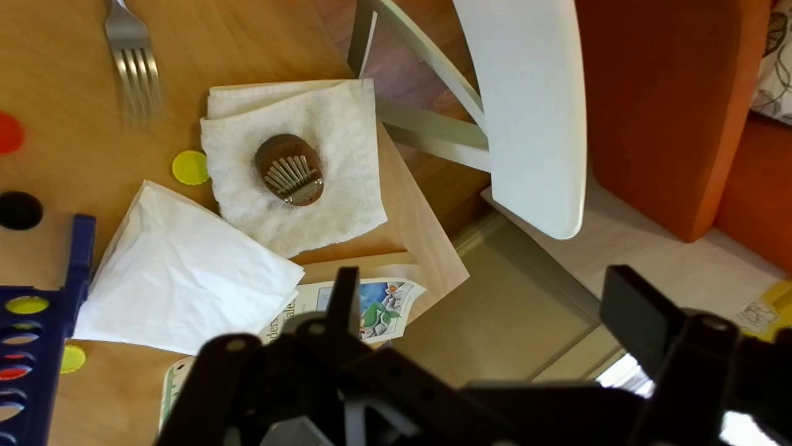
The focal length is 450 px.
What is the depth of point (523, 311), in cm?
140.3
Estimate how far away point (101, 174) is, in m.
0.370
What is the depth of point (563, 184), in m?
0.362
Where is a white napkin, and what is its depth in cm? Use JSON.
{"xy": [320, 110], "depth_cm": 40.4}
